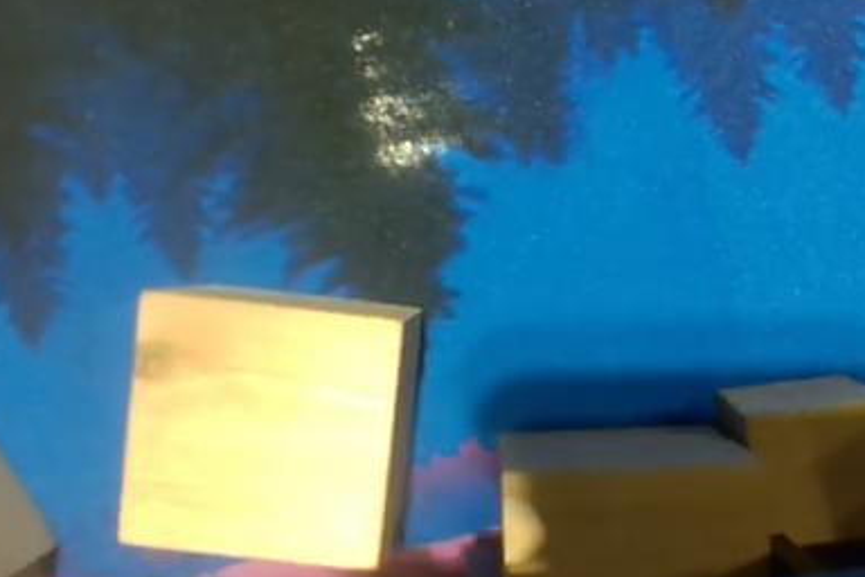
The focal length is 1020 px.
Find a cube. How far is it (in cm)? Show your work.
Position in the image: (273, 388)
Edges: (258, 557), (283, 294)
Apparent size = sqrt((283 - 258)**2 + (557 - 294)**2) = 264 px
Physical size ~ 5.0 cm
Distance = focal length * physical size / apparent size = 1020 * 5.0 / 264 = 19.3 cm
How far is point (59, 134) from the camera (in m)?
0.24
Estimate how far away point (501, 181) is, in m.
0.23
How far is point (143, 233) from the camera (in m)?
0.24
